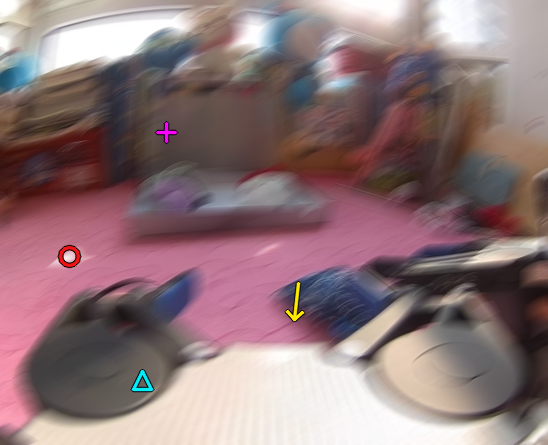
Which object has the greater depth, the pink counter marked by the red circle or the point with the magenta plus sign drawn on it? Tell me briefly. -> Probably the point with the magenta plus sign drawn on it.
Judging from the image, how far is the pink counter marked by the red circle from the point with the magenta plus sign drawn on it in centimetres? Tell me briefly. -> 35.3 centimeters
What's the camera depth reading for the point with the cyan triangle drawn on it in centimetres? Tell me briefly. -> About 4.4 centimeters.
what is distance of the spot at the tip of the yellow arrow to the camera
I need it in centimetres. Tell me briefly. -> I'd estimate 21.4 centimeters.
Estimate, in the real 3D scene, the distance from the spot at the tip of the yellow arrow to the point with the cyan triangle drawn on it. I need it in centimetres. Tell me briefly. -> Around 18.5 centimeters, point to point.
